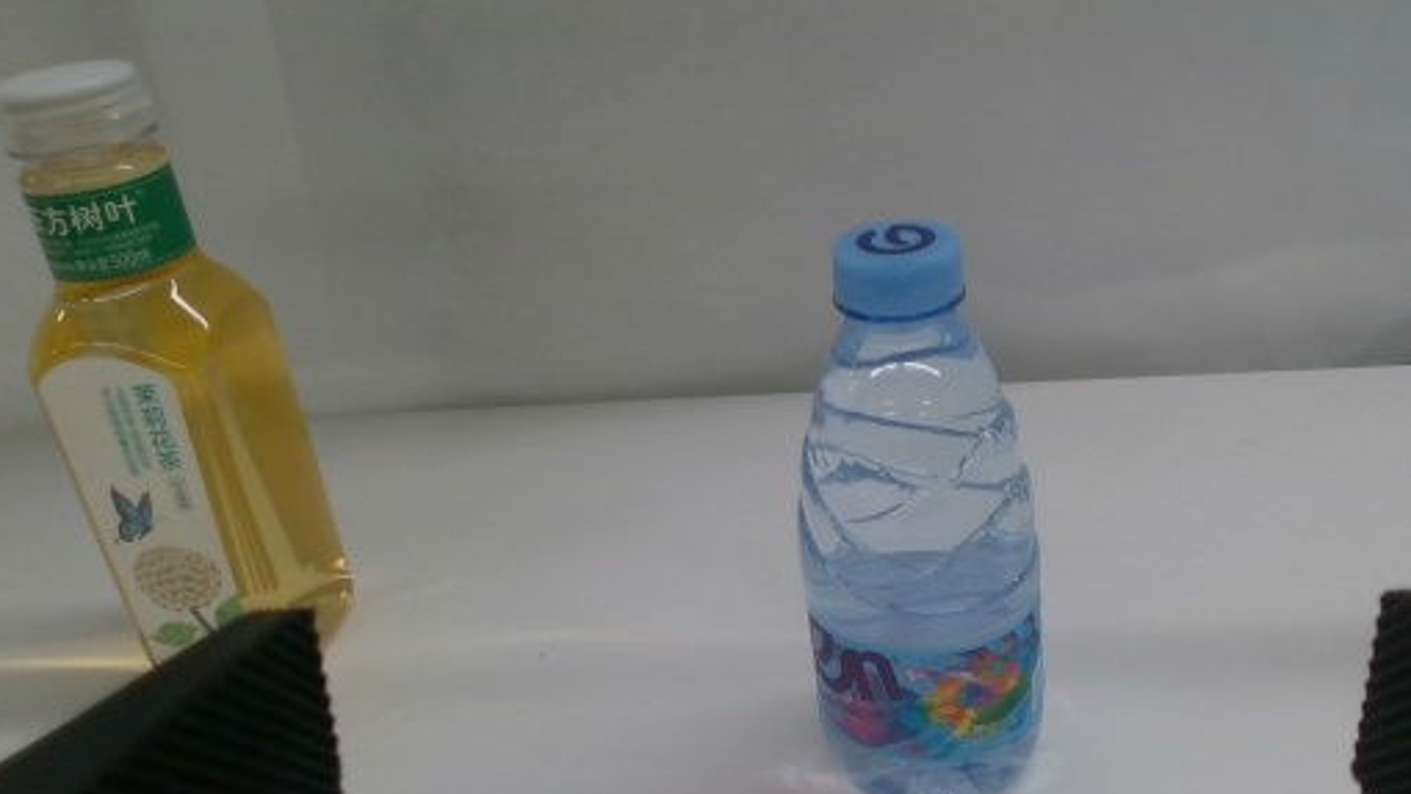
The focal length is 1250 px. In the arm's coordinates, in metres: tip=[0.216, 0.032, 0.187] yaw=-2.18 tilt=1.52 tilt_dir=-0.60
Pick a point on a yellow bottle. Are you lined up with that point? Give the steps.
Yellow bottle: at (161, 383)
Spot straight below the gripper: below the picture
Gap right in the picture ≈ -0.205 m
Gap up in the picture ≈ 0.243 m
Picture right, in the arm's axes = (cos(yaw), sin(yaw)) = (cos(-2.18), sin(-2.18)) = (-0.572, -0.820)
Picture up, in the arm's axes = (-sin(yaw), cos(yaw)) = (0.820, -0.572)
Move = gap right · picture right + gap up · picture up = -0.205 · (-0.572, -0.820) + 0.243 · (0.820, -0.572) = (0.317, 0.029) m
Target = tip + move = (0.216, 0.032) + (0.317, 0.029) = (0.533, 0.061) m
Length of the move = √(0.317² + 0.029²) = 0.318 m
Lined up (within 0.02 m)? 0.318 ≥ 0.02, so no
